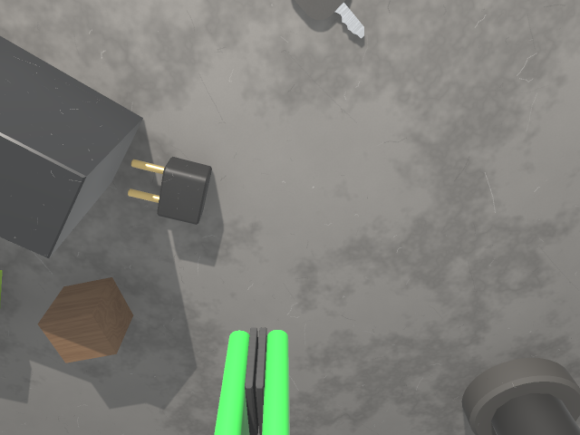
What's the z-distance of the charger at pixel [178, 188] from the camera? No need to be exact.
The charger at pixel [178, 188] appears at a camera distance of 232 millimeters.
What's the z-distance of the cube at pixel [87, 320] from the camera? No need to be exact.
The cube at pixel [87, 320] appears at a camera distance of 258 millimeters.
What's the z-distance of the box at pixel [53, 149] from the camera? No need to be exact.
The box at pixel [53, 149] appears at a camera distance of 166 millimeters.
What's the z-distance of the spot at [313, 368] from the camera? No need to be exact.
The spot at [313, 368] appears at a camera distance of 335 millimeters.
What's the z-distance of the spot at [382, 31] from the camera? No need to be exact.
The spot at [382, 31] appears at a camera distance of 212 millimeters.
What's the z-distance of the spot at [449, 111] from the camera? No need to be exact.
The spot at [449, 111] appears at a camera distance of 233 millimeters.
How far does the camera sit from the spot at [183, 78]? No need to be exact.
Looking through the camera, the spot at [183, 78] is about 222 millimeters away.
